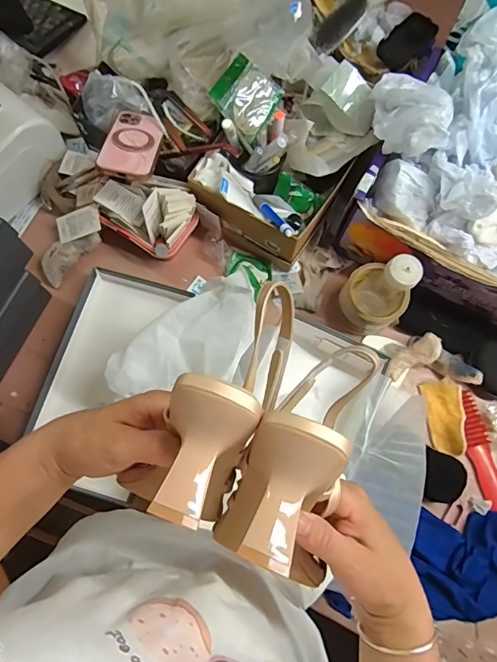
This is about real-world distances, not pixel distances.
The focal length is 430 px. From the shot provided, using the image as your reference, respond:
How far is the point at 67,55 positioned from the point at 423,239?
28.80 inches

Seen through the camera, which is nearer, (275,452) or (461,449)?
(275,452)

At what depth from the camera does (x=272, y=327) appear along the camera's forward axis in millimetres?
566

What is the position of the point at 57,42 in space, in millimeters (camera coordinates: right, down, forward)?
(-353, -535, 772)

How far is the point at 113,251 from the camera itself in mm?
689

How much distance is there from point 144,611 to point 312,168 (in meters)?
0.56

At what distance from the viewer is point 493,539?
58.3 cm

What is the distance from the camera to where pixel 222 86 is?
23.88 inches

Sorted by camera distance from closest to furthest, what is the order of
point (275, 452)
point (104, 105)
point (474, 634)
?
point (275, 452) < point (474, 634) < point (104, 105)

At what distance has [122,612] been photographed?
10.88 inches

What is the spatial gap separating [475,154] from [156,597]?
60.4 cm

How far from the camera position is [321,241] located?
686mm

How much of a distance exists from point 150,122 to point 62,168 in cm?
16.4

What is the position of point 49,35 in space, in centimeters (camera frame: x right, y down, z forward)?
(-36.3, -53.9, 75.9)

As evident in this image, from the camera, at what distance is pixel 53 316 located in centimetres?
66.3

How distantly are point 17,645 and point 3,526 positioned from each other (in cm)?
12.0

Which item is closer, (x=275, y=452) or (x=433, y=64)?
(x=275, y=452)

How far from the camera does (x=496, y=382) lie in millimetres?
632

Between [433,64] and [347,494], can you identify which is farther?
[433,64]

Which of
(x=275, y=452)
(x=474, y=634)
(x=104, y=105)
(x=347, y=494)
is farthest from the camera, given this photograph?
(x=104, y=105)

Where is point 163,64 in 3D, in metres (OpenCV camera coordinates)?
(-0.129, -0.404, 0.636)

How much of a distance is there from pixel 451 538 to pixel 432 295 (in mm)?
334

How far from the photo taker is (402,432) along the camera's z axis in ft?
1.77
